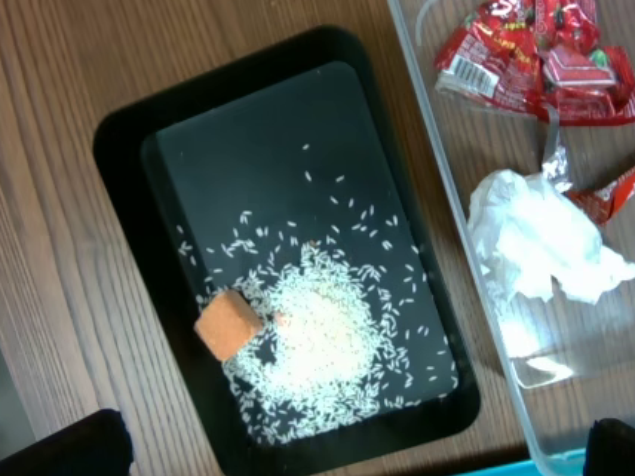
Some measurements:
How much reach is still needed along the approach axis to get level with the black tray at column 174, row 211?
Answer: 25.7 cm.
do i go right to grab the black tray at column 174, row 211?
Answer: No.
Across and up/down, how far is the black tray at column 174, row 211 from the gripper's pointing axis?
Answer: Left by 13.3 cm, down by 4.4 cm.
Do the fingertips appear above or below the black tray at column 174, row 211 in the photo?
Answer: Below.
